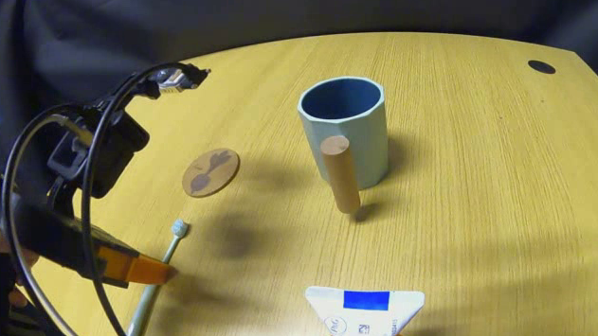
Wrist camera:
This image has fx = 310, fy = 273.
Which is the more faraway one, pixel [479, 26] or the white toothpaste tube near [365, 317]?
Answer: pixel [479, 26]
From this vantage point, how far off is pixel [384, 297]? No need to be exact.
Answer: 12 cm
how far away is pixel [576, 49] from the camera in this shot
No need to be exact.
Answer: 47 cm
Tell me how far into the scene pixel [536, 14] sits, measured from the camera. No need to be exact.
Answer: 45 cm
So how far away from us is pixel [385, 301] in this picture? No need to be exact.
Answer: 11 cm
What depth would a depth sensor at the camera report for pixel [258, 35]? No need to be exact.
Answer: 65 cm
